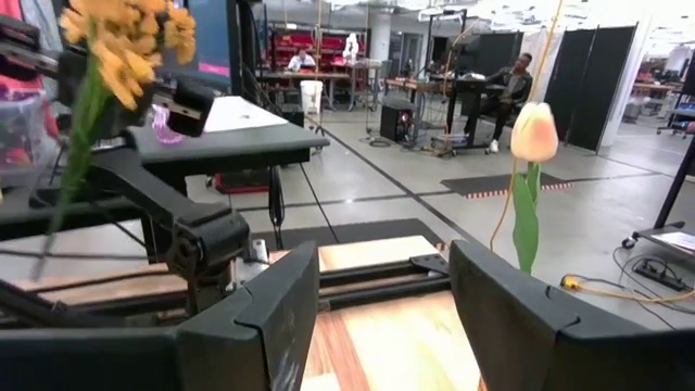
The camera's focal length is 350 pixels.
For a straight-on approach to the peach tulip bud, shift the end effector 12.5cm right and 0.9cm up.
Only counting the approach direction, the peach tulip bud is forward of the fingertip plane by 16.2cm.
